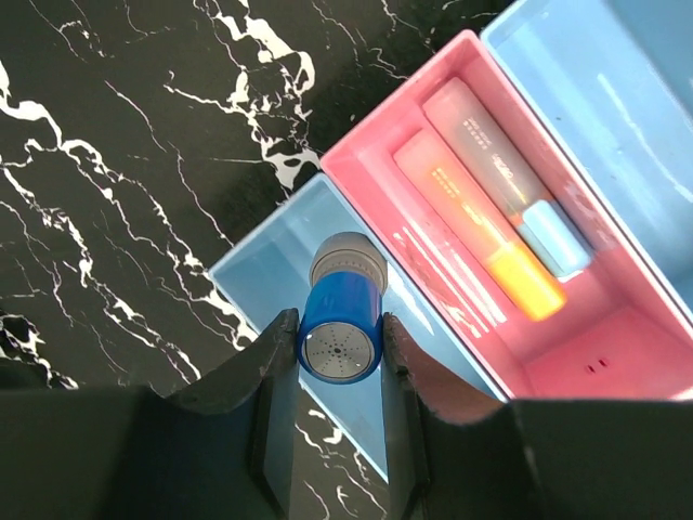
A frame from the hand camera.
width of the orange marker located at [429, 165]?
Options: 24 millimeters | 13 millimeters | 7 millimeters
24 millimeters
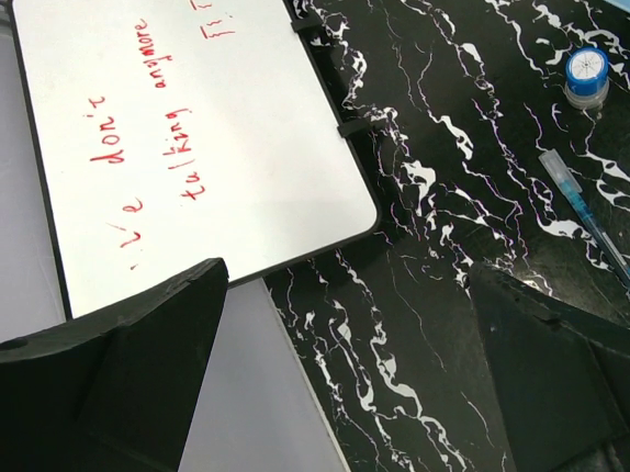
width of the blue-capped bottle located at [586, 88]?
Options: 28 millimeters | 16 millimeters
28 millimeters
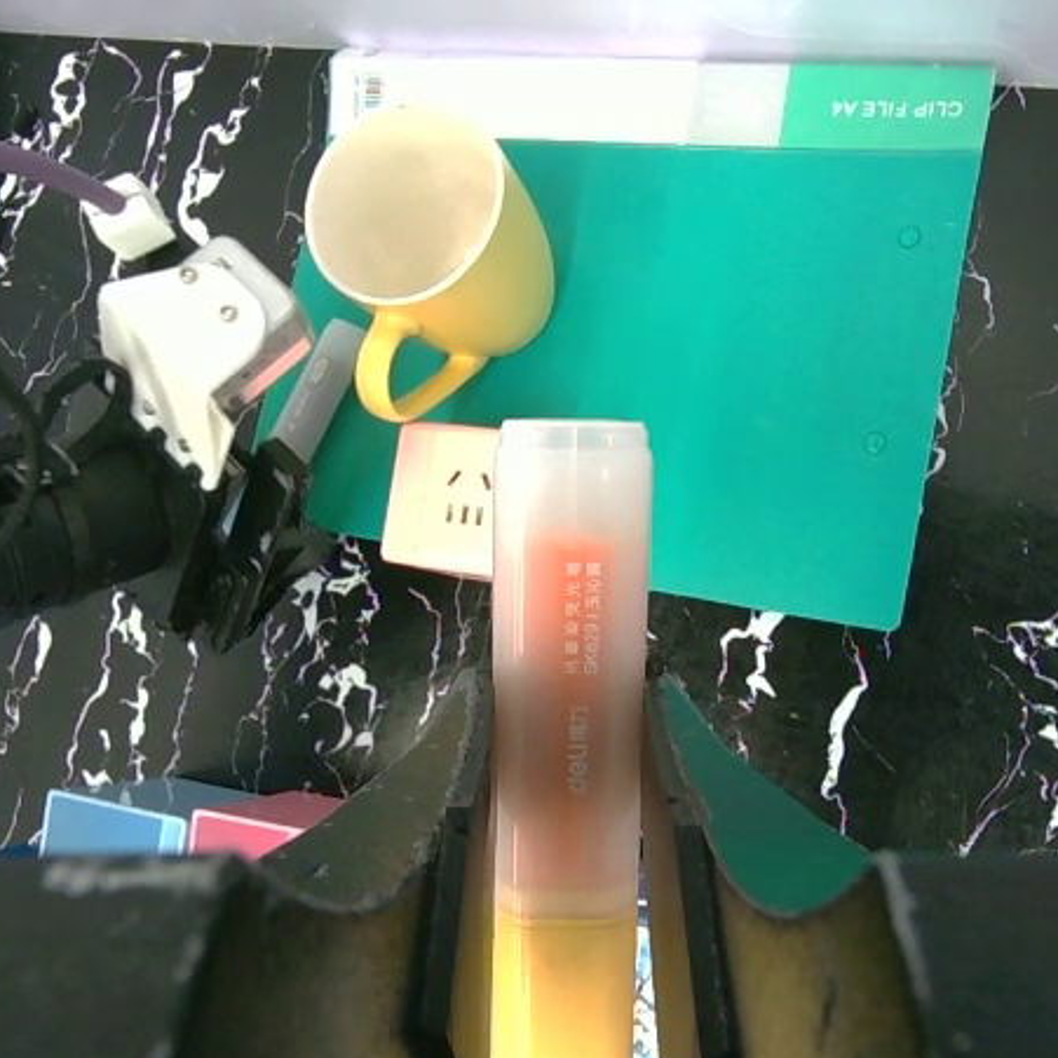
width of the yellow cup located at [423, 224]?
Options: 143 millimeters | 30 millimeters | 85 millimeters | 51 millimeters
85 millimeters
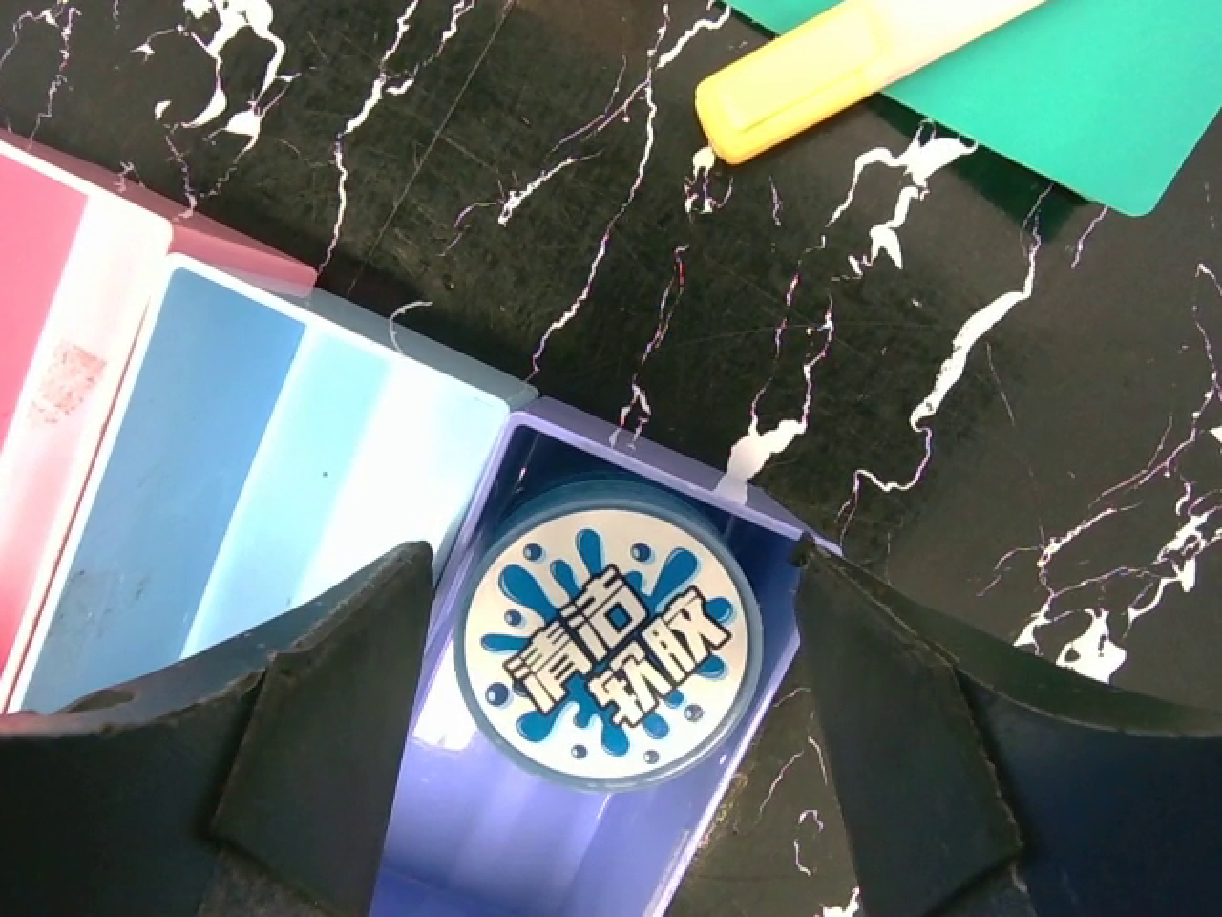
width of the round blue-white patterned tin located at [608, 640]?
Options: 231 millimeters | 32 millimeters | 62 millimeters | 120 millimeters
62 millimeters
